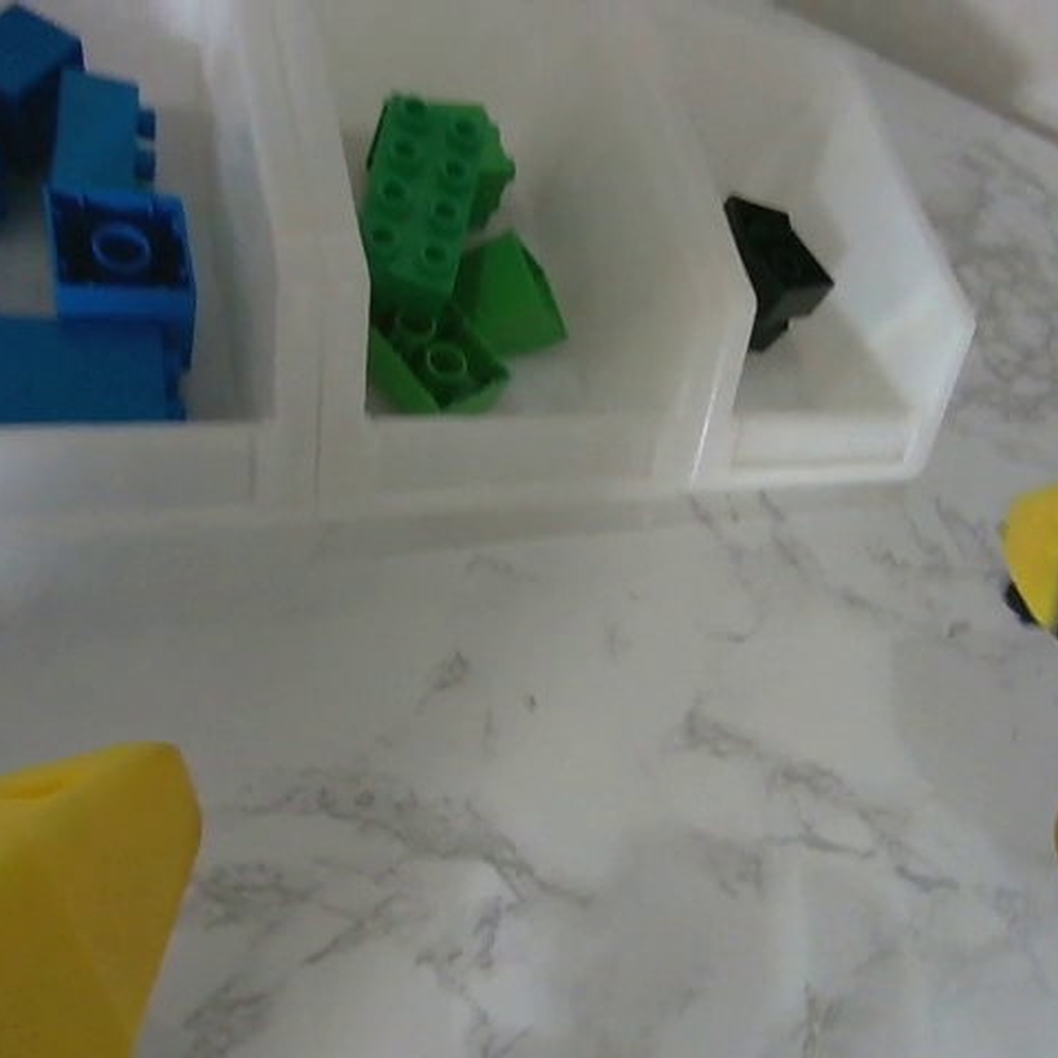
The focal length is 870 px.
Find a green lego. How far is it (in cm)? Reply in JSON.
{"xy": [501, 287], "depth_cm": 29.3}
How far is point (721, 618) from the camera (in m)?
0.316
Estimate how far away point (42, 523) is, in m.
0.197
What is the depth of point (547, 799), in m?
0.260
